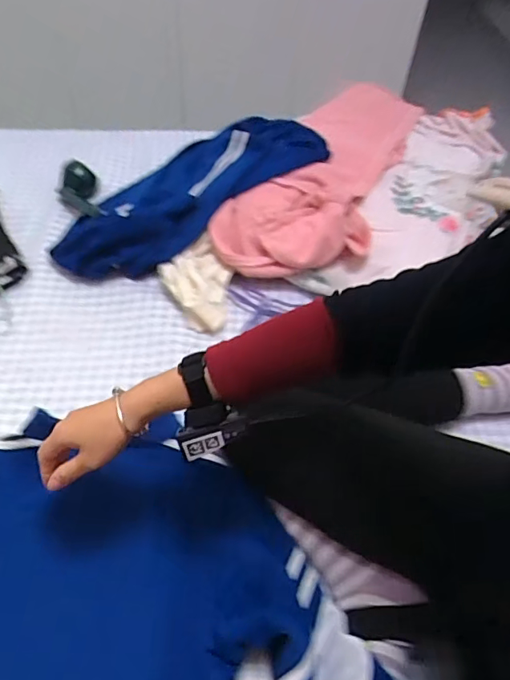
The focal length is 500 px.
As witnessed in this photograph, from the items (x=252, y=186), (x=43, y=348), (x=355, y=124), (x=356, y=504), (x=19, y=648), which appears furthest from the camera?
(x=355, y=124)

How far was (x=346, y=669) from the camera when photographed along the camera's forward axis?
1.627 feet

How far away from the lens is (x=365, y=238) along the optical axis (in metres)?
0.858

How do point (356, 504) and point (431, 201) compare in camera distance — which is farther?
point (431, 201)

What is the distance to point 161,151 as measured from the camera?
1.226 metres

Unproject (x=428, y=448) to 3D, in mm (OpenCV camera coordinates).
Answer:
(214, 134, 620)

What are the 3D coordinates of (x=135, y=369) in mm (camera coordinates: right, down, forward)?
(-180, 44, 760)

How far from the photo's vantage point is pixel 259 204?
88.6cm

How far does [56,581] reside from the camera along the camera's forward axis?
55.1 cm

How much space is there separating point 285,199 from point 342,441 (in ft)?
1.546

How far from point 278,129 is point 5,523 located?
841 millimetres

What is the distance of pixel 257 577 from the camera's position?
0.574 metres

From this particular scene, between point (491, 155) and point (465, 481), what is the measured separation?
32.66 inches

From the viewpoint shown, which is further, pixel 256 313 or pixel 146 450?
pixel 256 313

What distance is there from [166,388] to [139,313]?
38.1 centimetres

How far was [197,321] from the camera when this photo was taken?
31.56 inches

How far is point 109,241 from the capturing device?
33.65 inches

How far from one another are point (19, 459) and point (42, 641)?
0.214 metres

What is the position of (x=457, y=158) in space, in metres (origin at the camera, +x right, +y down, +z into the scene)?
(0.445, -0.400, 1.106)

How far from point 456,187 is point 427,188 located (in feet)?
0.192

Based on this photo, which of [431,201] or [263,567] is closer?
[263,567]

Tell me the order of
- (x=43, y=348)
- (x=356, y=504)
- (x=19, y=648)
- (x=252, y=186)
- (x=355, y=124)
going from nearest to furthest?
(x=19, y=648) < (x=356, y=504) < (x=43, y=348) < (x=252, y=186) < (x=355, y=124)

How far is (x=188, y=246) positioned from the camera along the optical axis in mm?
885
